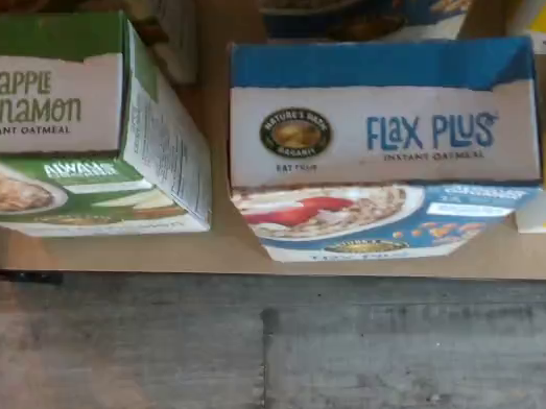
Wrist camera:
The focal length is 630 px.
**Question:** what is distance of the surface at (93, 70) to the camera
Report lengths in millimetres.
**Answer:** The surface at (93, 70) sits about 263 millimetres away.

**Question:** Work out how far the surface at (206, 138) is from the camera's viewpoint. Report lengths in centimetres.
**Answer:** Depth: 46.2 centimetres.

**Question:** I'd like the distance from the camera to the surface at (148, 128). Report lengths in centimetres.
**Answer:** 29.0 centimetres.

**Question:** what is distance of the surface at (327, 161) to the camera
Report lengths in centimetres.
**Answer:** It's about 25.2 centimetres away.

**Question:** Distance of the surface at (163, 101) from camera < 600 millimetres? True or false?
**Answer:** True

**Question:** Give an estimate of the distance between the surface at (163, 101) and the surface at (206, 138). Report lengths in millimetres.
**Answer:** Roughly 144 millimetres in a straight line.

